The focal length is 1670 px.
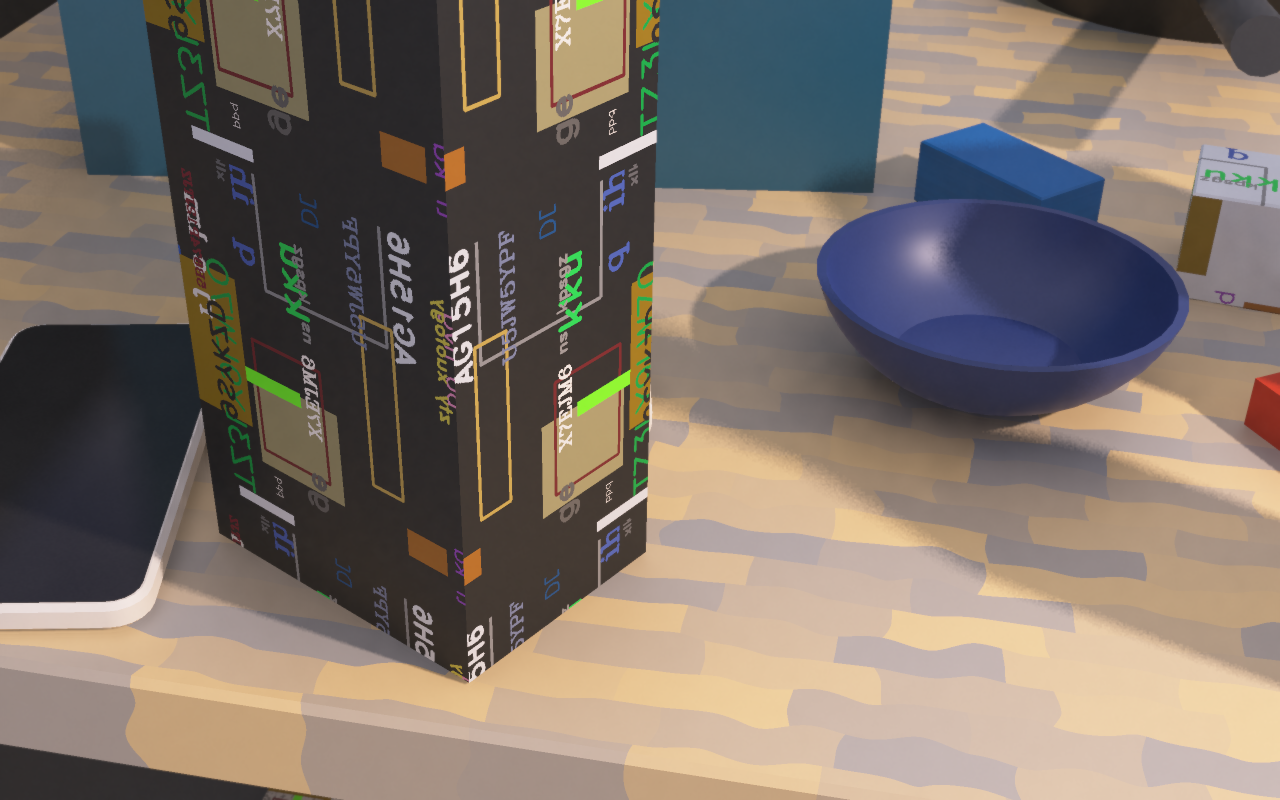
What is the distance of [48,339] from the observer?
0.516 meters

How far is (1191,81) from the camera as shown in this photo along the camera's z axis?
29.22 inches

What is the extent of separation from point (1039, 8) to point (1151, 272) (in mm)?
340

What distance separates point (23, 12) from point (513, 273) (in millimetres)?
518

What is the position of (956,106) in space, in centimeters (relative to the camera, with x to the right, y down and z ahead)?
(13.5, -12.5, 71.2)

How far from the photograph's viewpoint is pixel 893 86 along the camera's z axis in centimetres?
73.1

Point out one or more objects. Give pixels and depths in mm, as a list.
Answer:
- phone (93, 470): 457 mm
- block (1003, 172): 595 mm

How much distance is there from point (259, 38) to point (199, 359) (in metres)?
0.099

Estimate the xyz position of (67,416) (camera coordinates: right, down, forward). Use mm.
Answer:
(-164, 5, 479)

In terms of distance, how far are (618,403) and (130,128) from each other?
30.7cm

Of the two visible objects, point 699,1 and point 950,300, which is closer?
point 950,300

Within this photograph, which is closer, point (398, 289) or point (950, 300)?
point (398, 289)

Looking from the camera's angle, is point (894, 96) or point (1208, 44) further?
point (1208, 44)

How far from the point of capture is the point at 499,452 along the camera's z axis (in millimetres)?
375

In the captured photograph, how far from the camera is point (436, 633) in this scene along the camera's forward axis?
398mm

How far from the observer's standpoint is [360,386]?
0.376 meters

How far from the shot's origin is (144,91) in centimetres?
62.0

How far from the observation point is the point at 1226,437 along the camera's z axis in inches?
19.53
